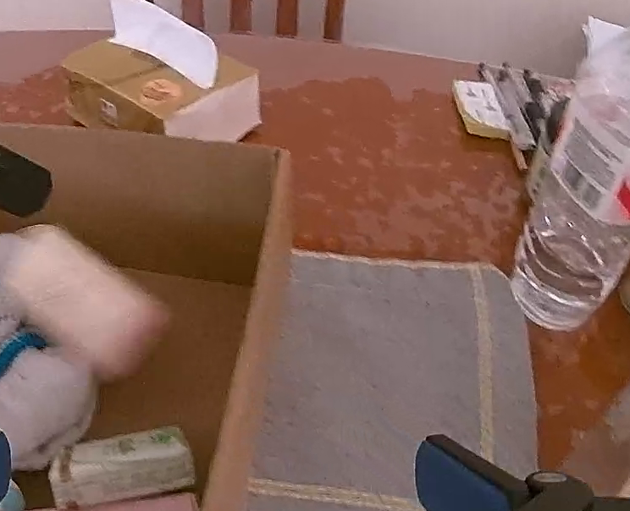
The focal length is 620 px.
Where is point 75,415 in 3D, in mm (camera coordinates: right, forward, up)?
(-115, 284, -78)

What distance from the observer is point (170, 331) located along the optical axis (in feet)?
1.16

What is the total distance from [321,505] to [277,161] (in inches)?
6.60

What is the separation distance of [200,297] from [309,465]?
123mm

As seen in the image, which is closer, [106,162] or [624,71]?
[624,71]

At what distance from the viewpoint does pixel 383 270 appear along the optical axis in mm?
395

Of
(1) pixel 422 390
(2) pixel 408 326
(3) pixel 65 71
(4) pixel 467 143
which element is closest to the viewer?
(1) pixel 422 390

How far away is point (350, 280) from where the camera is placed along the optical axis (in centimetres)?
38.8

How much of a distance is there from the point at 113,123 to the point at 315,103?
6.79 inches

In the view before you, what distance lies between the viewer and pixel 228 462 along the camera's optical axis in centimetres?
19.4

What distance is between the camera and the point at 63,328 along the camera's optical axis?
0.982 feet

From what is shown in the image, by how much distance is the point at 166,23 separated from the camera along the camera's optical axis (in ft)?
1.39

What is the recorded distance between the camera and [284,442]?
0.31 meters

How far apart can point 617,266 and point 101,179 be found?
29.5 cm

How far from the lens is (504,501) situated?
3.75 inches

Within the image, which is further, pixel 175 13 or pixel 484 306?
pixel 175 13

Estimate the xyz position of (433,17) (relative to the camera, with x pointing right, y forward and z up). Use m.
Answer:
(0.231, 1.102, 0.440)

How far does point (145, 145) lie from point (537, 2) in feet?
3.24

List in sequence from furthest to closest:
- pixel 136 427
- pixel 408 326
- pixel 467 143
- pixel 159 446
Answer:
pixel 467 143, pixel 408 326, pixel 136 427, pixel 159 446

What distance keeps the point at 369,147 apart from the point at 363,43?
73.6 centimetres

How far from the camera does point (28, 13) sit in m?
1.13

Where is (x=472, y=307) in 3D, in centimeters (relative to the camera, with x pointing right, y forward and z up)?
(9.6, 37.5, -3.1)
